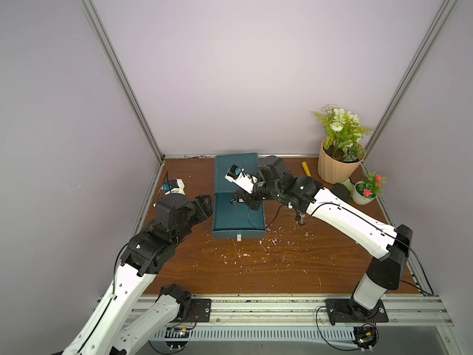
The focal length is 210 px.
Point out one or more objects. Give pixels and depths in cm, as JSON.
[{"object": "large peach pot plant", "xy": [342, 153], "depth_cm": 103.1}, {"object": "small white pot pink flowers", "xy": [364, 192], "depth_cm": 92.8}]
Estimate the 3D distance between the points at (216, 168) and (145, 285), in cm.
51.7
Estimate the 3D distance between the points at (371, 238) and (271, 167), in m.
0.26
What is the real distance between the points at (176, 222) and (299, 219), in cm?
63.9
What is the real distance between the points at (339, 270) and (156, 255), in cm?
69.4
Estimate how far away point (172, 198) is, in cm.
49.2
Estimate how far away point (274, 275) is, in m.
0.83
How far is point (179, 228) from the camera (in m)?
0.52
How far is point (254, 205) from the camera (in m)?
0.64
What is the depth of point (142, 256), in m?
0.44
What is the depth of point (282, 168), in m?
0.54
